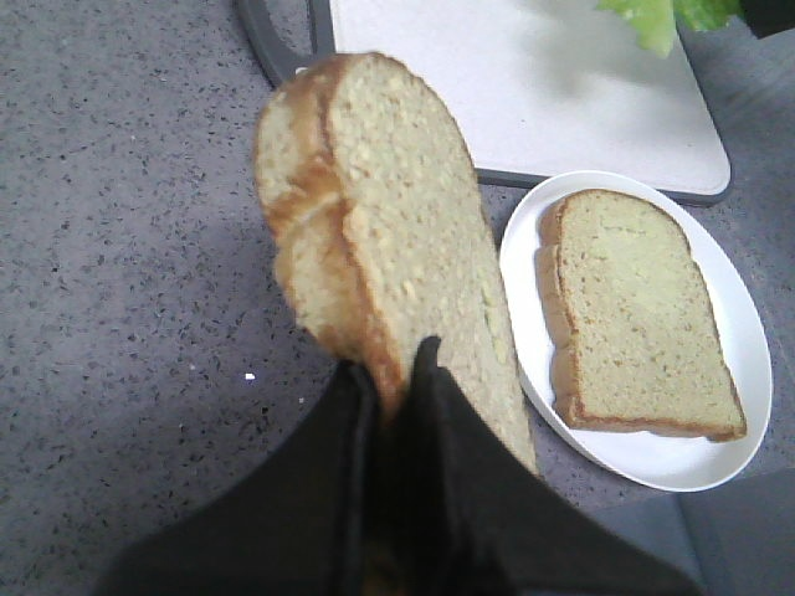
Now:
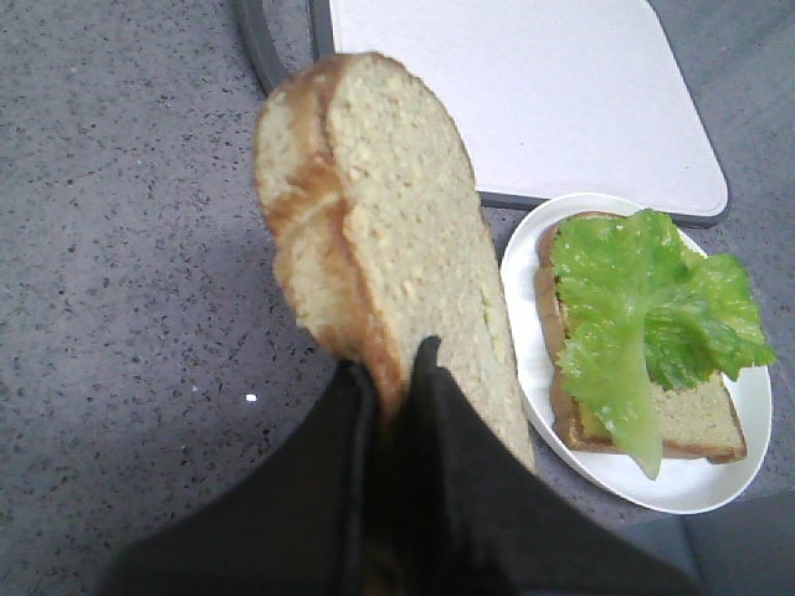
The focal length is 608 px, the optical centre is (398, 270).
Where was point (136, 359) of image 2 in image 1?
[132, 337]
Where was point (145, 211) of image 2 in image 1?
[140, 188]
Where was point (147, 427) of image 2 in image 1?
[144, 405]
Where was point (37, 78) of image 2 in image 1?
[28, 51]
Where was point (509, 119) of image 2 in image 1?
[510, 95]
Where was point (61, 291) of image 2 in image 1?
[55, 268]
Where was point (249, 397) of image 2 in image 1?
[247, 376]
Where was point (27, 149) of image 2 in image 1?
[18, 123]
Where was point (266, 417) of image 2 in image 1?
[264, 396]
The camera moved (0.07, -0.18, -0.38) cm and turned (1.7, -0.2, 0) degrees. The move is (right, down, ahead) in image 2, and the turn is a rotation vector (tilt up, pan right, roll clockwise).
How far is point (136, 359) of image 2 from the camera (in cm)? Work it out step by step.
Match in image 1: (132, 337)
Lens distortion: small
Without the rotation = (132, 337) rotated by (-1.7, 0.2, 0) degrees = (134, 355)
Parallax in y = 355 - 359 = -4 px, too small to triangulate
Depth by eye ≈ 24.9 cm
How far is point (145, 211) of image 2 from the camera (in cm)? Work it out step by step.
Match in image 1: (140, 188)
Lens distortion: small
Without the rotation = (140, 188) rotated by (-1.7, 0.2, 0) degrees = (143, 206)
Parallax in y = 206 - 211 = -5 px, too small to triangulate
Depth by eye ≈ 27.8 cm
